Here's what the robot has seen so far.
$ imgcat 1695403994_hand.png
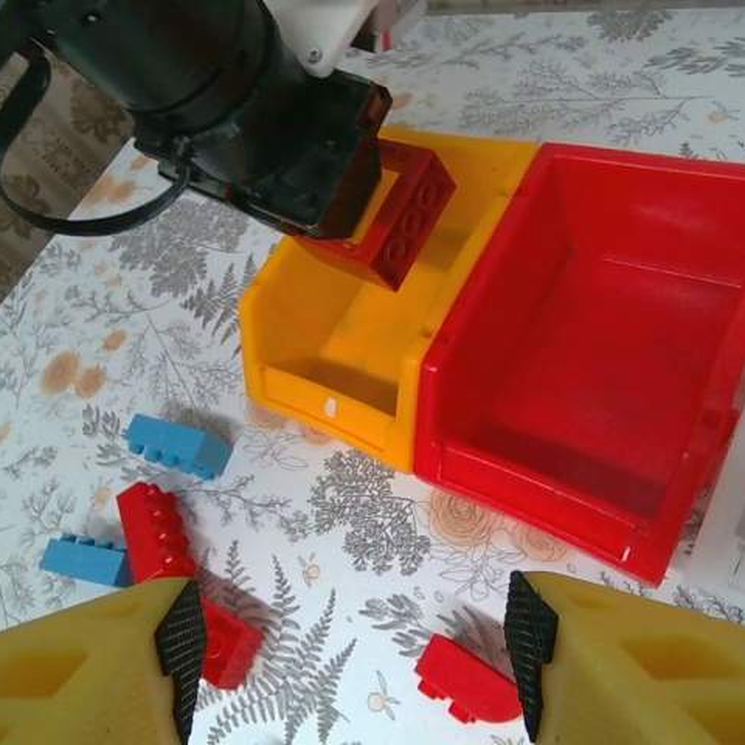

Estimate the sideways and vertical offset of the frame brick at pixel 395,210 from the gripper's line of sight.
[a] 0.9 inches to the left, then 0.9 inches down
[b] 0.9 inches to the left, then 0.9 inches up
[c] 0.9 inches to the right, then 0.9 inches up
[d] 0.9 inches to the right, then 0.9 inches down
[c]
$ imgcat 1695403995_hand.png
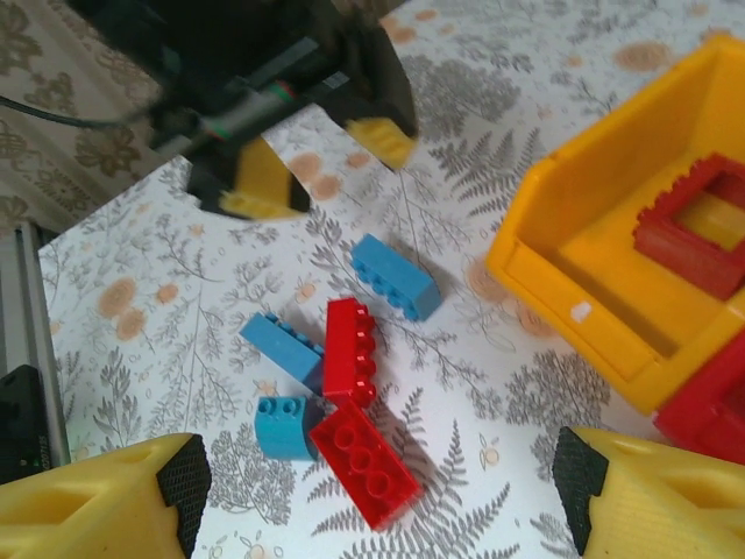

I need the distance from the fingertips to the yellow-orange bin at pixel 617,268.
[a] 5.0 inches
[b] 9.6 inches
[b]
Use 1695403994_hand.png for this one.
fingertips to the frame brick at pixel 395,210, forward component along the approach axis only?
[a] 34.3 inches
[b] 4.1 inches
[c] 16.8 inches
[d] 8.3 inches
[d]
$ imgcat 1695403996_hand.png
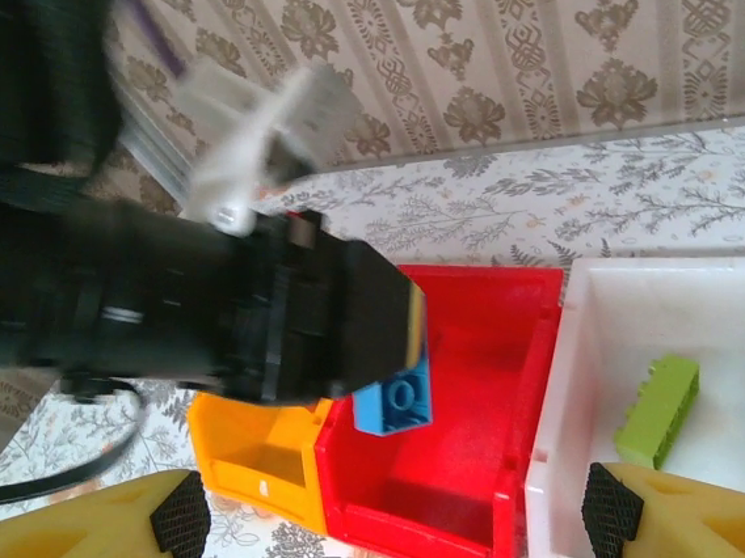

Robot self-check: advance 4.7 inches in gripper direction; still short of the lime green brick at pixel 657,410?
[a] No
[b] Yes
[b]
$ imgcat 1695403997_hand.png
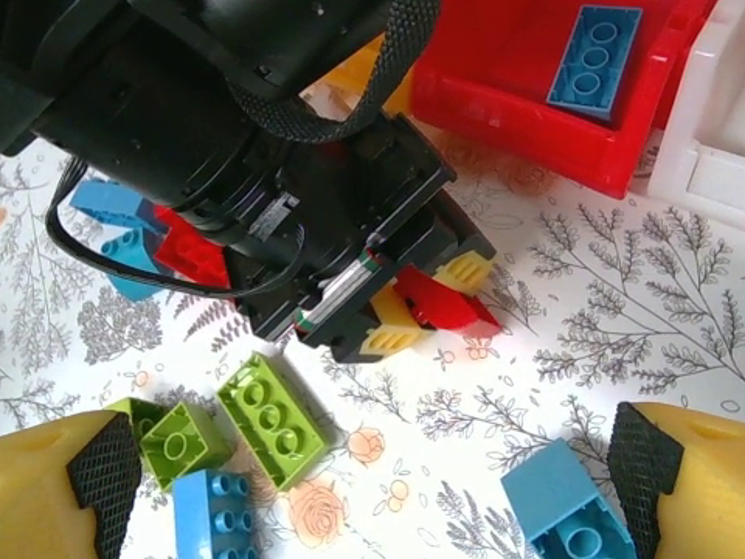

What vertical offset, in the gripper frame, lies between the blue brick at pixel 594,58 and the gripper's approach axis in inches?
0.3 inches up
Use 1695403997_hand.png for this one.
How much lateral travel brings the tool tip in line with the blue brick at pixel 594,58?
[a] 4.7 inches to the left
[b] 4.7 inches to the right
[b]
